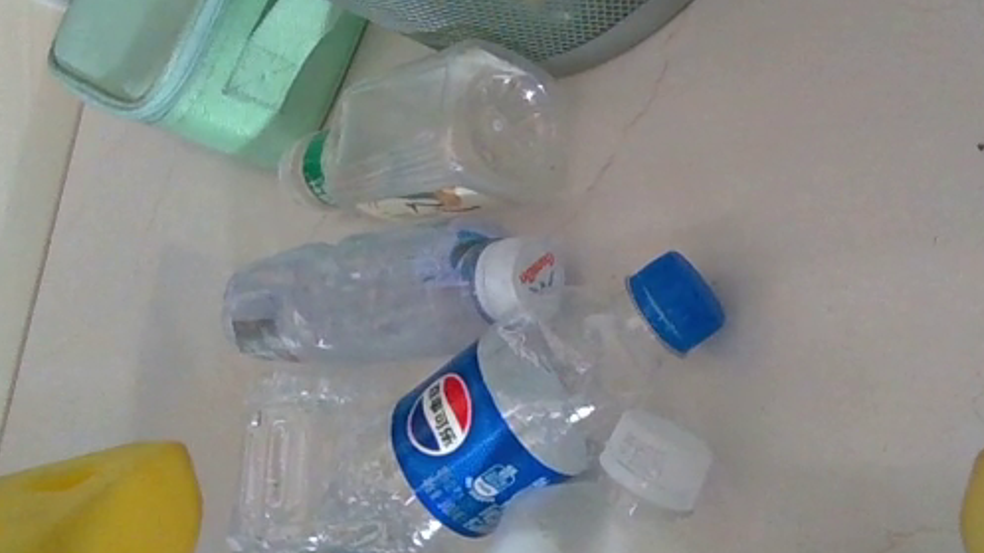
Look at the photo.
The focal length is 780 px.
Prompt: In standard image coordinates, is the x value of the blue cap at pixel 678,304 greater than half the image width? Answer in JSON.
Response: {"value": "yes"}

Prompt: If a banner gradually covered the image from the bottom up, which of the blue cap at pixel 678,304 or the white cap at pixel 650,454 would be hidden first? Answer in JSON.
Response: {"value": "the white cap"}

